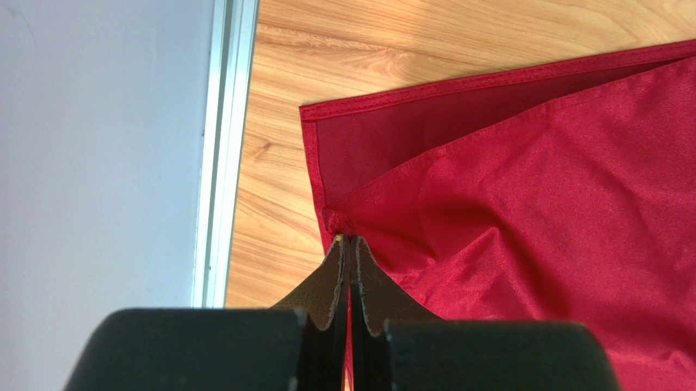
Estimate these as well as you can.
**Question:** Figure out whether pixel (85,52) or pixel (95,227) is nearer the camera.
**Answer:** Pixel (85,52).

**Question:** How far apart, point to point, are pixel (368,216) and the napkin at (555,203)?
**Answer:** About 11.3 centimeters.

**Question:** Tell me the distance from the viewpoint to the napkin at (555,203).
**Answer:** About 20.6 centimeters.

